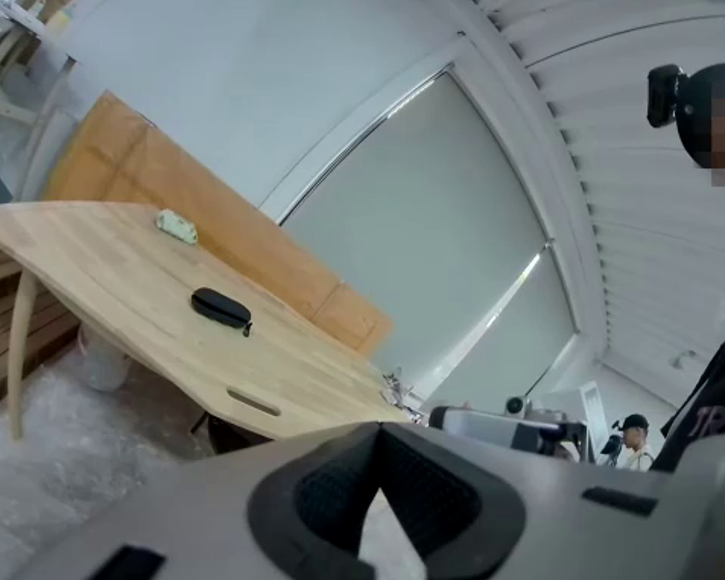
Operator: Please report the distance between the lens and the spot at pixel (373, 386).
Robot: 93 cm
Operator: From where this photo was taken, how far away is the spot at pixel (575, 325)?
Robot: 246 cm
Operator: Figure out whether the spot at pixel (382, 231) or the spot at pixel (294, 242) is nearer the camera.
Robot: the spot at pixel (294, 242)
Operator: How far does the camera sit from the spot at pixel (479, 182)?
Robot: 146 cm
